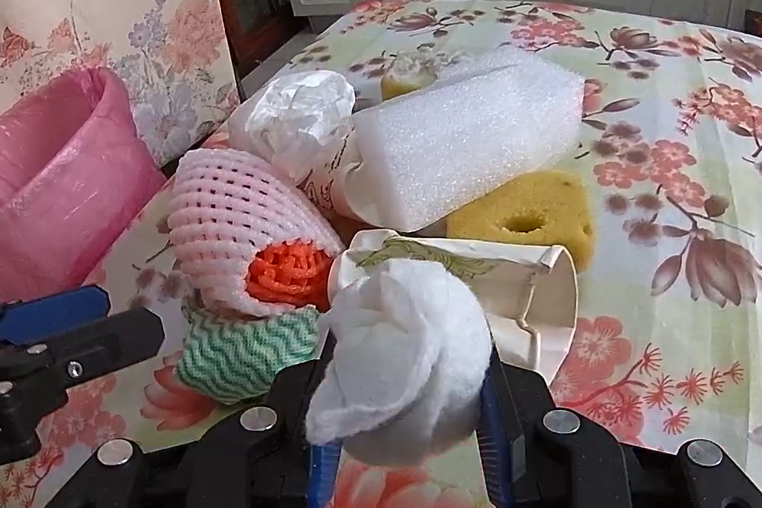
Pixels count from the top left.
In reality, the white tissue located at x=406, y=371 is 32mm wide.
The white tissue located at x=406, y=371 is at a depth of 86mm.
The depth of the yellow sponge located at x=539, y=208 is 208mm.
